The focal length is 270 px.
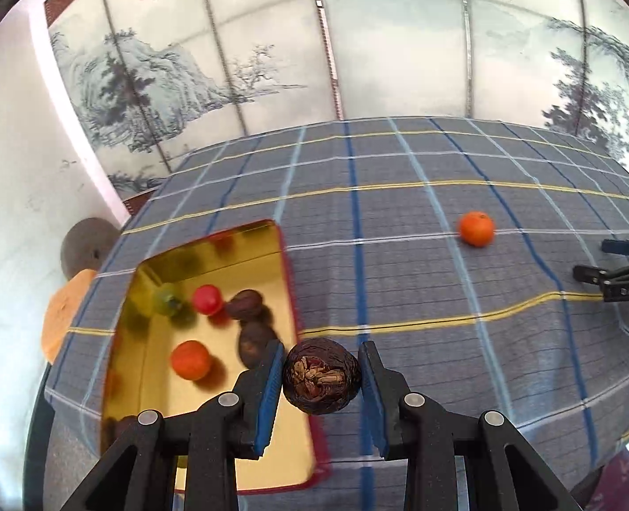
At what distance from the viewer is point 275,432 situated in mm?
169

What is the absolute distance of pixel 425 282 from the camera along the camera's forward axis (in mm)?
239

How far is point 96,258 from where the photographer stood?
3.928 feet

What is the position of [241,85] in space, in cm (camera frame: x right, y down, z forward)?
(-31.1, -72.9, 96.6)

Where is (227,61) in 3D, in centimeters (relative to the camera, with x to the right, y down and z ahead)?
(-36.7, -82.8, 89.7)

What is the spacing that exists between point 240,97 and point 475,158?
100.1 cm

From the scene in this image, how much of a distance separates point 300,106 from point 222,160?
1.782 feet

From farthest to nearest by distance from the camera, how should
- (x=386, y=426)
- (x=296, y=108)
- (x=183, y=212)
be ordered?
(x=296, y=108), (x=183, y=212), (x=386, y=426)

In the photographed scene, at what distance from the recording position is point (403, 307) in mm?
226

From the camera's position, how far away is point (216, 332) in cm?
24.2

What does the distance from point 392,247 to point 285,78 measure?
36.00 inches

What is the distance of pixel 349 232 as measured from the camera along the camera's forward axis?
307 millimetres

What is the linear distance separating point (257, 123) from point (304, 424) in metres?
1.177

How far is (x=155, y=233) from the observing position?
0.403 m

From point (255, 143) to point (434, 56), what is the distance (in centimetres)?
69.4

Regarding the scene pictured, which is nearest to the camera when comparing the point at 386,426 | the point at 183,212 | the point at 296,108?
the point at 386,426

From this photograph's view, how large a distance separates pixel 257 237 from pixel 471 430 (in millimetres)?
255

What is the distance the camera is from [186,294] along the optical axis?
0.928 feet

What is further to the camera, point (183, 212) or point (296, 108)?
point (296, 108)

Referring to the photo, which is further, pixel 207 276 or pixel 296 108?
pixel 296 108

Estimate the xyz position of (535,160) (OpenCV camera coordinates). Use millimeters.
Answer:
(432, -201, 382)

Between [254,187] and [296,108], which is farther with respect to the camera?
[296,108]

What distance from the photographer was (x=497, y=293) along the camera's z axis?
21.3 centimetres
